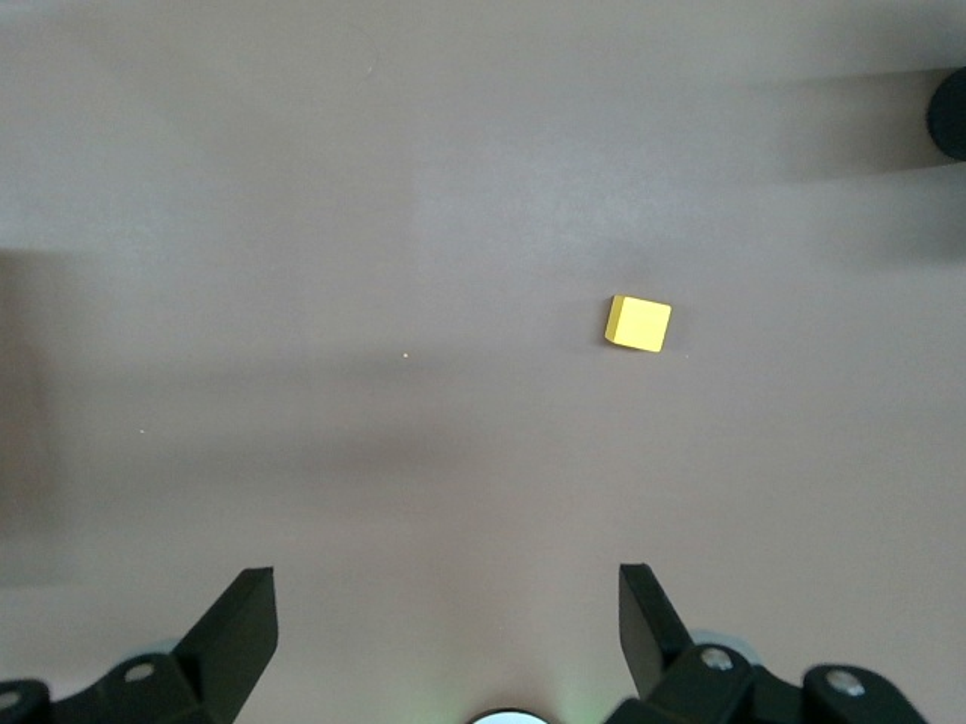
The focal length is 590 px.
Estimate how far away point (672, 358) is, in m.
0.652
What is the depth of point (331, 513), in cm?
68.3
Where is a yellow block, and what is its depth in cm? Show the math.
Pixel: (639, 320)
Endpoints: (608, 317), (666, 329)
Apparent size = √((666 - 608)² + (329 - 317)²) = 59 px
Real size ≈ 6.1 cm
Depth = focal length × real size / apparent size = 590 × 6.1 / 59 = 61.0 cm
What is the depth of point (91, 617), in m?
0.706
